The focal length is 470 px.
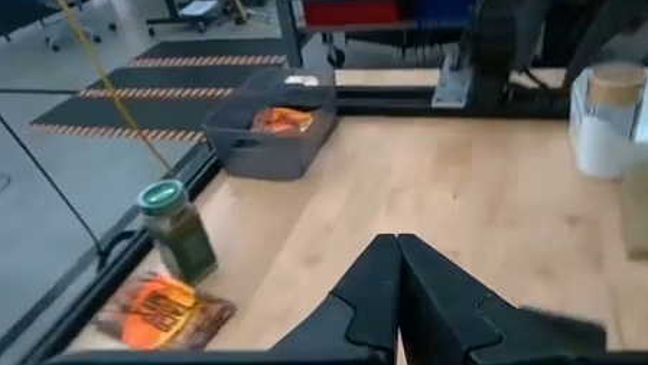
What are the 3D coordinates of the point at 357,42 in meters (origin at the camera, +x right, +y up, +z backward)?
(0.250, 1.036, -3.450)

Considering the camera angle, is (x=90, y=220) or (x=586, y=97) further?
(x=90, y=220)

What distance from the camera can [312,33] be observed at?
2592mm

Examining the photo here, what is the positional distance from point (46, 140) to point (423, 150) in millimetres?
3010

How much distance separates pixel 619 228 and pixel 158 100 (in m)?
3.178

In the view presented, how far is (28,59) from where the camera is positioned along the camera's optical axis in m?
4.563

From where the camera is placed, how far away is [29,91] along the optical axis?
12.570ft

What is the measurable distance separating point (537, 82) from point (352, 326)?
29.36 inches

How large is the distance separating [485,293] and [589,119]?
516 mm

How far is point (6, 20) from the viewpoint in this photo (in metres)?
4.908

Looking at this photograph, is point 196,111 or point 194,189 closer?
point 194,189

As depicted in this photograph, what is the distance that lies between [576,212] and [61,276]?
1975 mm

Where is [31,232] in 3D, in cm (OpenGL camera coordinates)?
(-134.1, -23.1, -220.7)

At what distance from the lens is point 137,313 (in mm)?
471

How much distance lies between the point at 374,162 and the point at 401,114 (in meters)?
0.132

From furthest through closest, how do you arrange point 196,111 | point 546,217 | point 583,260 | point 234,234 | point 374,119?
point 196,111 > point 374,119 > point 234,234 > point 546,217 > point 583,260

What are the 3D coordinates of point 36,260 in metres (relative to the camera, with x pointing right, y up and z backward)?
(-1.209, -0.329, -2.029)

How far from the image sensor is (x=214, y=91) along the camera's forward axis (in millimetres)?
3204

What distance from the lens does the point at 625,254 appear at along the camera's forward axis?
0.440m

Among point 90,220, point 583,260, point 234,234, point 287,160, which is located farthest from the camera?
point 90,220

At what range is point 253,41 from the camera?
398.7 centimetres

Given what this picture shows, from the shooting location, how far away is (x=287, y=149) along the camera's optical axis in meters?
0.612

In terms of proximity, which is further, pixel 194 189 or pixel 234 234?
pixel 194 189
